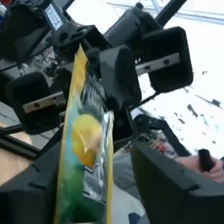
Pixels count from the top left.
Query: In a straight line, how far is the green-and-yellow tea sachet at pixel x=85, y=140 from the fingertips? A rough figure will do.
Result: Estimated at 2 cm.
